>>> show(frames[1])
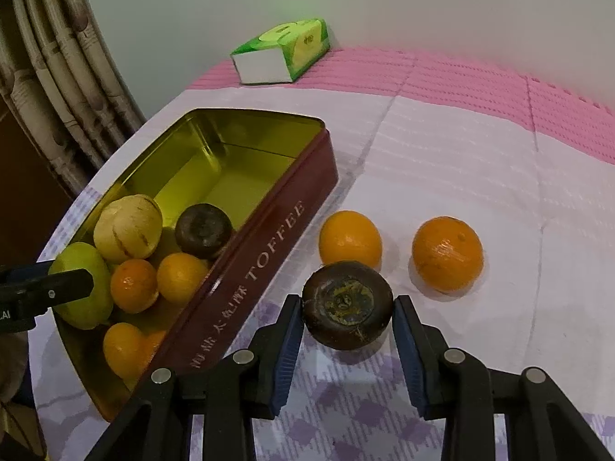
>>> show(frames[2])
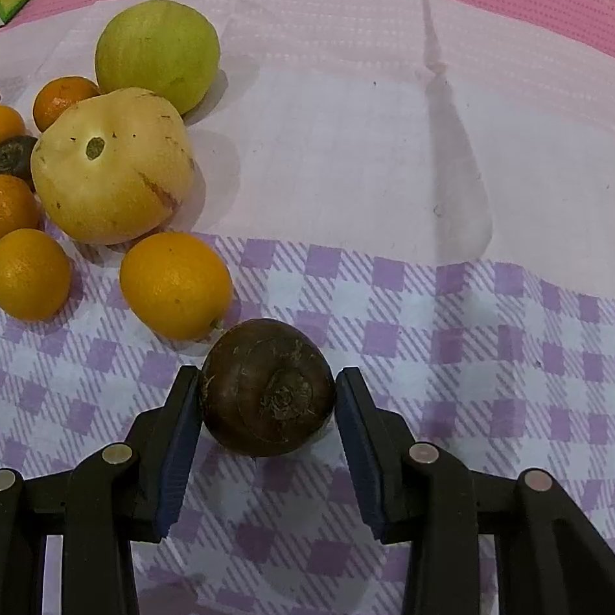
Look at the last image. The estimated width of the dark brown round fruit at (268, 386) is 0.039 metres.
